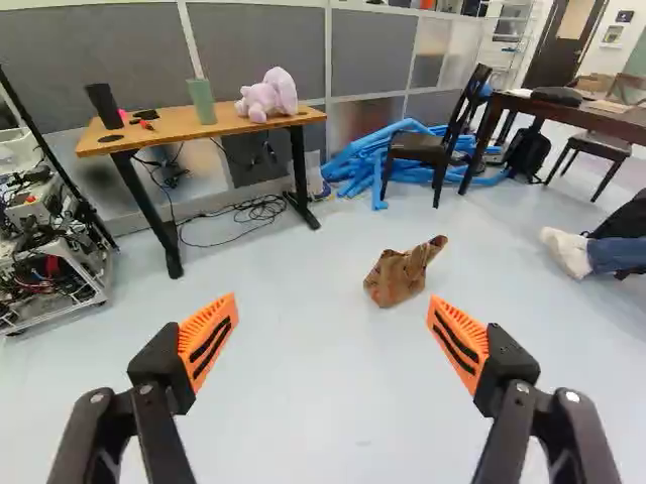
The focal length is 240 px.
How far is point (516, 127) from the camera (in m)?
3.189
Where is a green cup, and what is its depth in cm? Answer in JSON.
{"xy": [200, 100], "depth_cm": 102.8}
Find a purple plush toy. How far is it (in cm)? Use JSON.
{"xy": [268, 96], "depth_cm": 111.4}
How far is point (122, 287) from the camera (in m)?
1.275
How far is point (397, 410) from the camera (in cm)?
87.3
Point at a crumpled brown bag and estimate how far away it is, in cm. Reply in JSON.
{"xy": [402, 272], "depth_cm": 110.8}
